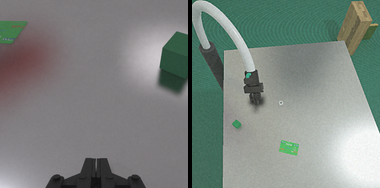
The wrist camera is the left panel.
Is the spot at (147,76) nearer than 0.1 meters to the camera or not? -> No.
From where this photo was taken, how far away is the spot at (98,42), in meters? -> Measured from the camera, the spot at (98,42) is 0.244 meters away.
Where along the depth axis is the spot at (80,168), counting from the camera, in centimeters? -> The depth of the spot at (80,168) is 15.3 centimeters.
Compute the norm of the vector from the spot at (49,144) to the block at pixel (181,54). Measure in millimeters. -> distance from the spot at (49,144) to the block at pixel (181,54) is roughly 145 millimeters
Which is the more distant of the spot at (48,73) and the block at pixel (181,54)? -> In terms of distance to the camera, between the spot at (48,73) and the block at pixel (181,54) the larger belongs to the spot at (48,73).
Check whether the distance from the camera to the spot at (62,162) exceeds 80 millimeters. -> Yes.
